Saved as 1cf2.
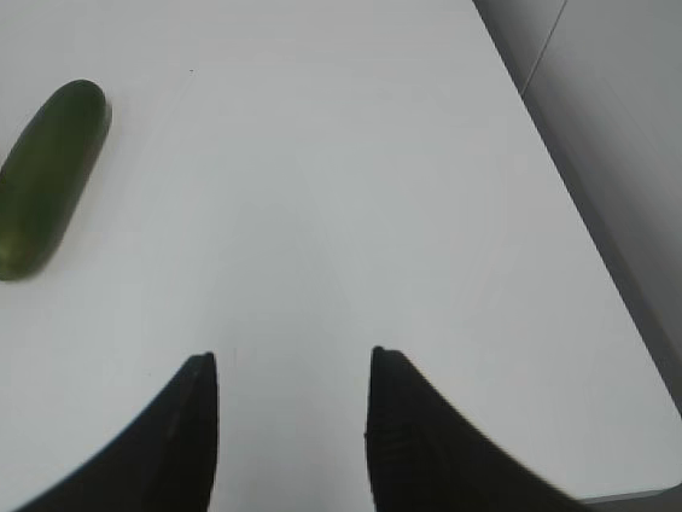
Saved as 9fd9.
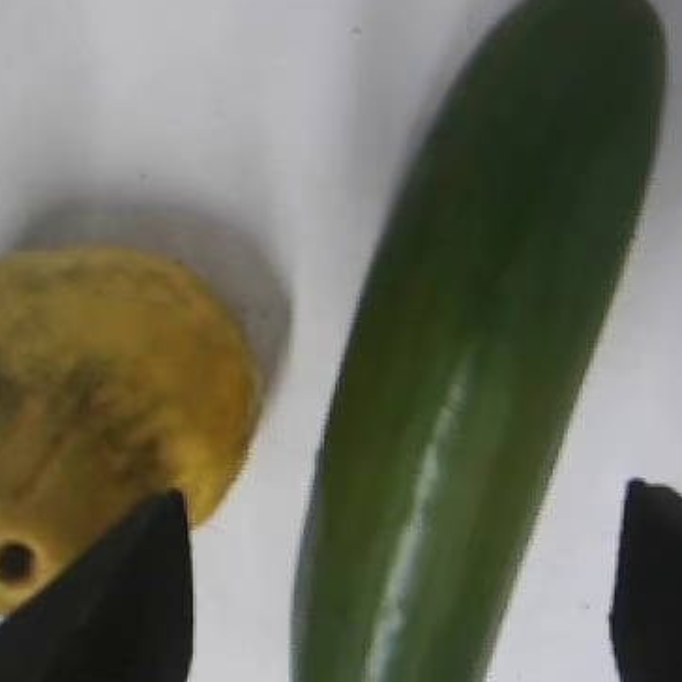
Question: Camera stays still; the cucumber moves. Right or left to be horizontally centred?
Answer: left

